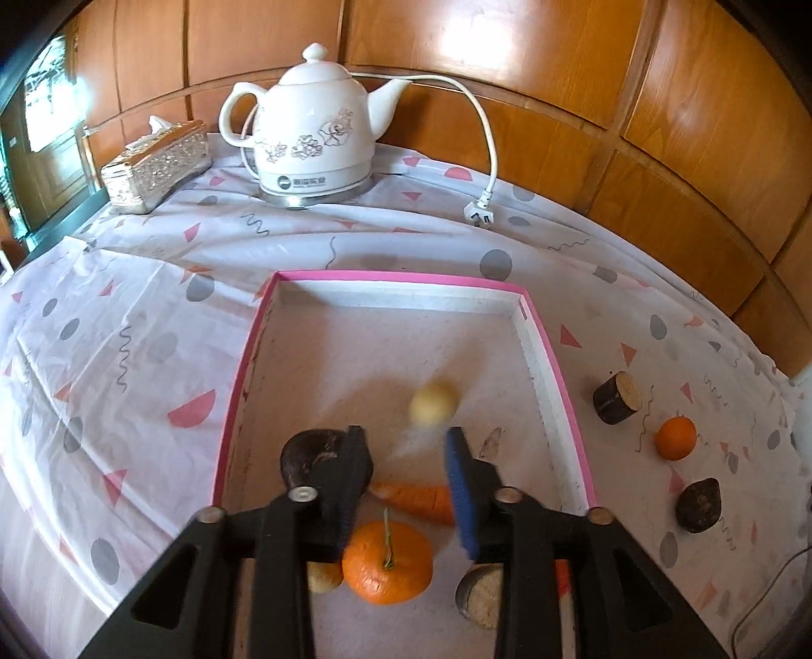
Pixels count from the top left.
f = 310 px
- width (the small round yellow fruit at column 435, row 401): 2.9 centimetres
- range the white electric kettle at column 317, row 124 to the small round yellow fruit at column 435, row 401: 29.1 centimetres
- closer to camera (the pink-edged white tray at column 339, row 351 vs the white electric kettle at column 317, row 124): The pink-edged white tray
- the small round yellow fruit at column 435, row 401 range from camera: 18.1 centimetres
